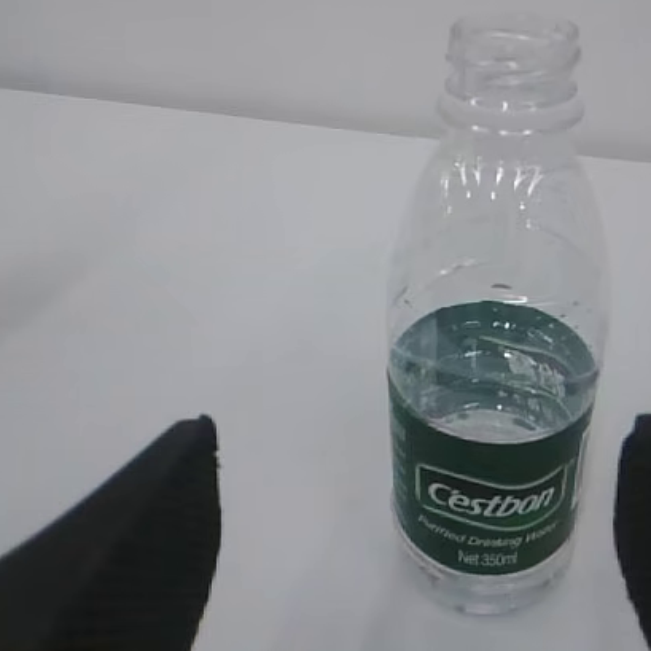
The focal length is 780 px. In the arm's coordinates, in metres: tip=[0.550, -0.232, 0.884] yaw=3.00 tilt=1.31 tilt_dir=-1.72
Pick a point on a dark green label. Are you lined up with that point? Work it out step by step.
Dark green label: at (491, 491)
Spot straight below the gripper: below the image
Gap right in the image: about 0.024 m
Gap up in the image: about 0.048 m
Image right, in the arm's axes = (cos(yaw), sin(yaw)) = (cos(3.00), sin(3.00)) = (-0.990, 0.141)
Image up, in the arm's axes = (-sin(yaw), cos(yaw)) = (-0.141, -0.990)
Move = gap right * image right + gap up * image up = 0.024 * (-0.990, 0.141) + 0.048 * (-0.141, -0.990) = (-0.031, -0.044) m
Goal = tip + move = (0.550, -0.232) + (-0.031, -0.044) = (0.519, -0.276) m
Distance to move = sqrt((-0.031)^2 + (-0.044)^2) = 0.054 m
Lined up (within 0.02 m)? 0.054 >= 0.02, so no
